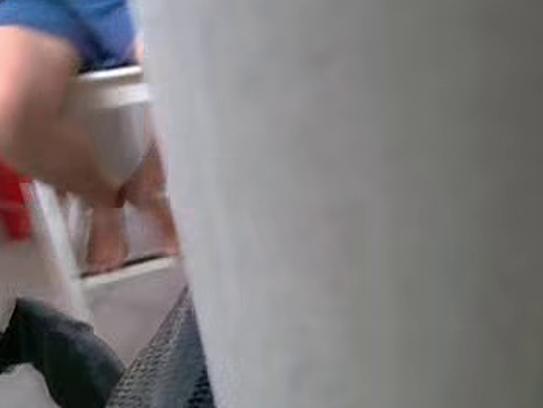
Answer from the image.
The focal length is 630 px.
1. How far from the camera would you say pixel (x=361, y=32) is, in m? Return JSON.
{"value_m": 0.046}
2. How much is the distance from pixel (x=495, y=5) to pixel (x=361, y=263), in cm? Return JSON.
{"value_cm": 2.4}
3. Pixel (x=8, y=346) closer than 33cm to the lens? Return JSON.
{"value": true}
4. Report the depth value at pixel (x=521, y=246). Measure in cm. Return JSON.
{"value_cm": 5.1}
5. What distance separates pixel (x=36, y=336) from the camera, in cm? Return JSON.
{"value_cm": 19.5}
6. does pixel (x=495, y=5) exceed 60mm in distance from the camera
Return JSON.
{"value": false}
